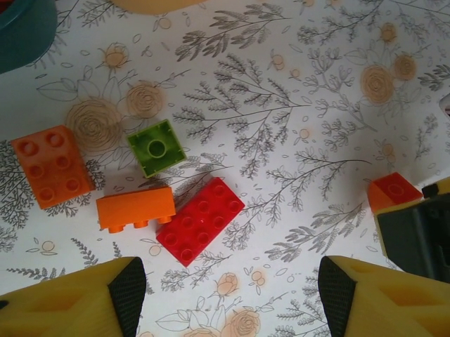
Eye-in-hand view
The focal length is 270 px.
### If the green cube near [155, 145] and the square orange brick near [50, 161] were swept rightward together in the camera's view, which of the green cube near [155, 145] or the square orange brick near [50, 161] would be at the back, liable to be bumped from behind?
the square orange brick

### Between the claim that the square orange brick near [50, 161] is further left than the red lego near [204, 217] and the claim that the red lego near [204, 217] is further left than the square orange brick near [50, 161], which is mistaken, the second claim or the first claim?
the second claim

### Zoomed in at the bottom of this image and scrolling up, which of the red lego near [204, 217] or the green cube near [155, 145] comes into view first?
the red lego

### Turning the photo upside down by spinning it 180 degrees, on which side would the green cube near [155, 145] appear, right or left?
right

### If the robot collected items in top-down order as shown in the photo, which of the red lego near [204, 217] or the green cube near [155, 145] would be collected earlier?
the green cube

